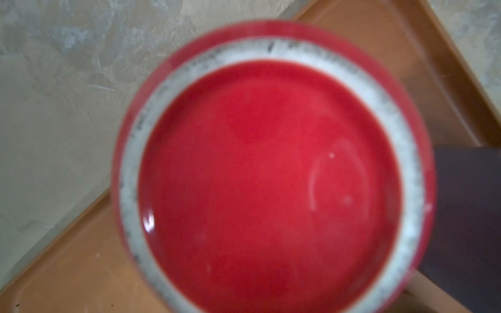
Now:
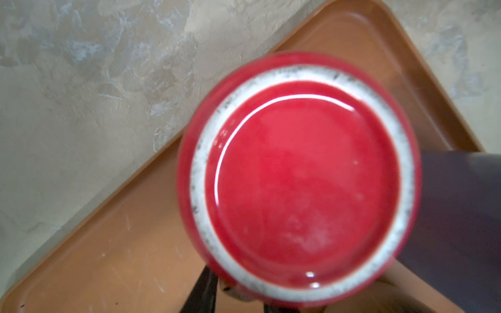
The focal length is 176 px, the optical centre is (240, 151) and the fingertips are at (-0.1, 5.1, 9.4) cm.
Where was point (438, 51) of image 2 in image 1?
[468, 33]
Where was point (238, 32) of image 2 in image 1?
[240, 14]
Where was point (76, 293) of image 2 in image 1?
[70, 294]
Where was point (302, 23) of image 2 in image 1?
[311, 2]
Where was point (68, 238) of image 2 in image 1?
[60, 237]
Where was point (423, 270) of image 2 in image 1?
[452, 286]
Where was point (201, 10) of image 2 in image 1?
out of view
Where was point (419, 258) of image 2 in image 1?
[443, 270]
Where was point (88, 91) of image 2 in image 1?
[78, 82]
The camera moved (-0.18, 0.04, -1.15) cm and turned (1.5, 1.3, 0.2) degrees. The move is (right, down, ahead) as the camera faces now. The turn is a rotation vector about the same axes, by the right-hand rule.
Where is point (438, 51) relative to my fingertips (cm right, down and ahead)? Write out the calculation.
Same point in image 1: (468, 33)
Lens distortion: small
Without the rotation = (468, 33) rotated by (-1.5, -1.3, -0.2) degrees = (454, 42)
Shift in x = 454 - 438 = 16 px
Pixels from centre = 454 - 240 = 214 px
Depth = (focal length · move right - pixels from centre · move ahead) / shift = (176 · (-0.18) - 214 · (-1.15)) / 16 = (-31.68 - (-246.1)) / 16 = 214.42 / 16 = 13.4 cm
Right of the camera ≈ 15.2 cm
Down from the camera ≈ -7.1 cm
From the fingertips = (right, down, depth) - fingertips = (15.2, -7.1, 13.4) - (-0.1, 5.1, 9.4) = (15.3, -12.2, 4.0) cm
Is that point where the fingertips would close? no
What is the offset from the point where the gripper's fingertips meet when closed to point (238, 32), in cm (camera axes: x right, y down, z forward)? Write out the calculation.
Same point in image 1: (240, 14)
Lens distortion: small
Without the rotation = (240, 14) rotated by (-1.5, -1.3, -0.2) degrees = (236, 21)
Shift in y = 21 - 32 = -11 px
Pixels from centre = 21 - 151 = -130 px
Depth = (focal length · move down - pixels from centre · move ahead) / shift = (176 · 0.04 - (-130) · (-1.15)) / (-11) = (7.04 - 149.5) / (-11) = -142.46 / (-11) = 13.0 cm
Right of the camera ≈ -0.1 cm
Down from the camera ≈ -8.2 cm
From the fingertips = (right, down, depth) - fingertips = (-0.1, -8.2, 13.0) - (-0.1, 5.1, 9.4) = (0.0, -13.3, 3.6) cm
Is that point where the fingertips would close? no
